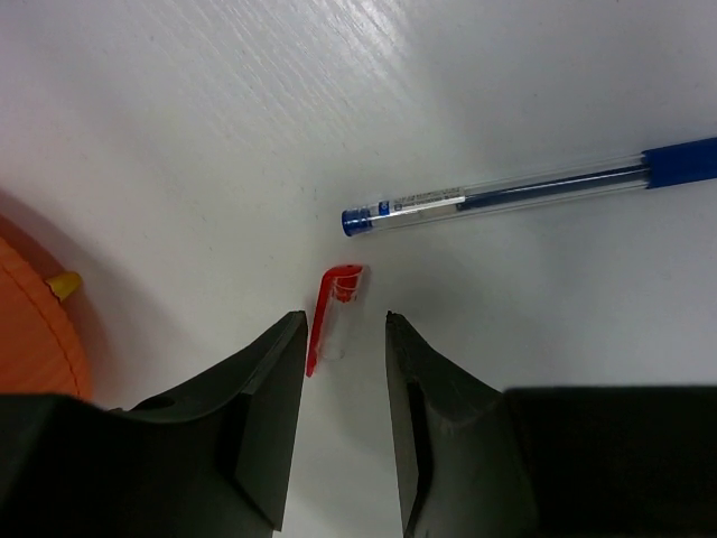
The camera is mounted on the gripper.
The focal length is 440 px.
how far is the blue pen at pixel x=527, y=188 away from the gripper tips
Measure in millimetres. Use a full sentence. -> The gap from the gripper tips to the blue pen at pixel x=527, y=188 is around 72 millimeters.
Please estimate how far the small red pen cap at pixel x=332, y=313 lies ahead of the gripper tips along its pointing axis. Measure in millimetres. Use a full sentence. -> Counting only the direction the gripper points, the small red pen cap at pixel x=332, y=313 is ahead of the jaw tips by 7 millimeters.
Sideways distance, fingertips to the small red pen cap at pixel x=332, y=313? Measure in millimetres. Use a full sentence. -> Taken left-right from the claw, the small red pen cap at pixel x=332, y=313 is located 4 millimeters left.
